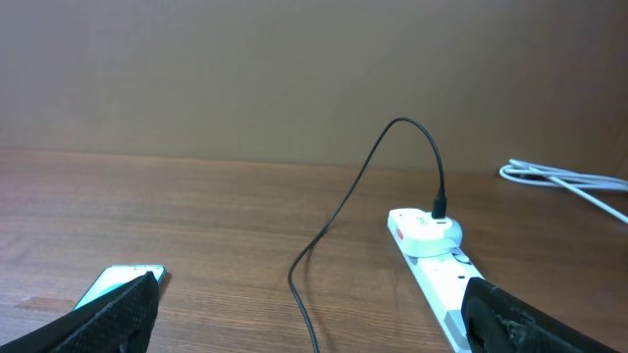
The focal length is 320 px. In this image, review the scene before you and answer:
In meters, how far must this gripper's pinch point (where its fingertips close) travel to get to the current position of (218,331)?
0.242

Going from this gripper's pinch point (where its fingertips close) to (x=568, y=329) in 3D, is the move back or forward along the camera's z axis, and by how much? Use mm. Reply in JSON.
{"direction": "back", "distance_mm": 31}

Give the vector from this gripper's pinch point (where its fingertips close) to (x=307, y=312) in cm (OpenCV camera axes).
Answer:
(-0.3, 10.2, 22.1)

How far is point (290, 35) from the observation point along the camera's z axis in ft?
1.787

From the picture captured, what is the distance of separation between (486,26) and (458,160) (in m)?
0.236

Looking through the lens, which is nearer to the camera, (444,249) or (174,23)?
(444,249)

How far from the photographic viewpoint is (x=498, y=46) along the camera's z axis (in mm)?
523

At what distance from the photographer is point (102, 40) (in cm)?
57.7

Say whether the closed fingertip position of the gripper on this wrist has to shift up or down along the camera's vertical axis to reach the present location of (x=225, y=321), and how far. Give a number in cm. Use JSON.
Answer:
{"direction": "down", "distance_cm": 10.5}

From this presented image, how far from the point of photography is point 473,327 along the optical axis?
89 mm

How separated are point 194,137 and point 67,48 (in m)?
0.278

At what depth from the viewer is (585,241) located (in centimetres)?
43.1

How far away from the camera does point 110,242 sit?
0.407 m

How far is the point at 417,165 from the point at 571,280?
1.033 feet

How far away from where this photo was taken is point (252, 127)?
0.625 meters

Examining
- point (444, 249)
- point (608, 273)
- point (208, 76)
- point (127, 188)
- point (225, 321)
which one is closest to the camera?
point (225, 321)

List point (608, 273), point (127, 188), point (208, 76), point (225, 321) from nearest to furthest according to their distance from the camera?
point (225, 321)
point (608, 273)
point (127, 188)
point (208, 76)

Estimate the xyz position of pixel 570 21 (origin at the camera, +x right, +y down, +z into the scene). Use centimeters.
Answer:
(41.1, -24.4, 49.9)

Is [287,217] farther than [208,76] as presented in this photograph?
No

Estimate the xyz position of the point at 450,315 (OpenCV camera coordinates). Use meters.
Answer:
(0.127, 0.127, 0.286)

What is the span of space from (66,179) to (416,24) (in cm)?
66.2

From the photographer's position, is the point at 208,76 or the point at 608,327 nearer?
the point at 608,327

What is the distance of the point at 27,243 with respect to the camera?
402mm

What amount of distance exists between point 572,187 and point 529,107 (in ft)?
0.518

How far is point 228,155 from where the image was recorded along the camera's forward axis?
656mm

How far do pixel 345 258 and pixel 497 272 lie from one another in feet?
0.588

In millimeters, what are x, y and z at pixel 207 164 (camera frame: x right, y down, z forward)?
(-206, -22, 633)
